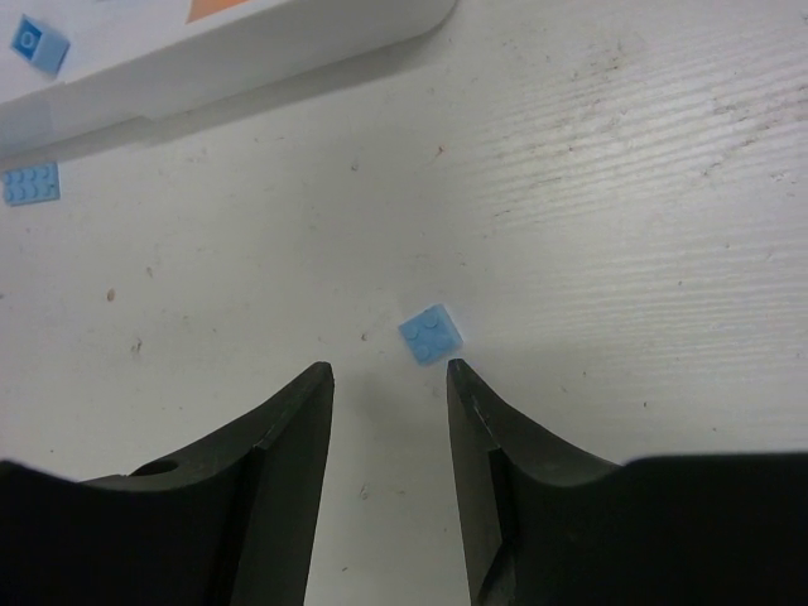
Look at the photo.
Tool tip moves 0.05 m along its heading. Still short of the small blue brick at (x=431, y=333) afterwards? Answer yes or no.
no
Does the hand's line of travel pass the small blue brick at (x=431, y=333) at a distance of 0.008 m or less? Answer yes or no.
no
What distance is the blue cube at (x=41, y=44) from the robot's fingertips (m)? Just the number.
0.204
